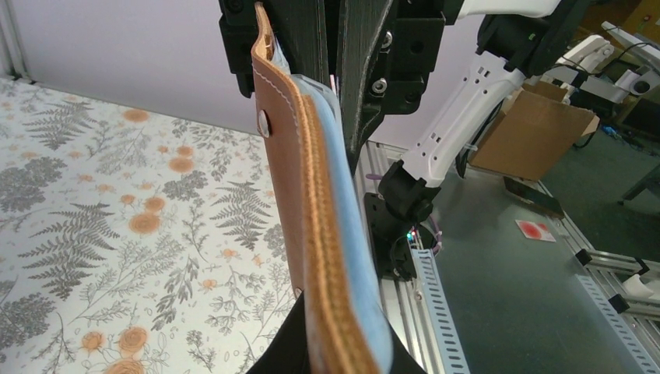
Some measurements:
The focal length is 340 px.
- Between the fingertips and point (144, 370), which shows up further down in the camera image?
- point (144, 370)
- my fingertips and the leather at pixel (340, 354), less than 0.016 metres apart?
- no
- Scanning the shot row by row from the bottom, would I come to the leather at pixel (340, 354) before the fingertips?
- yes
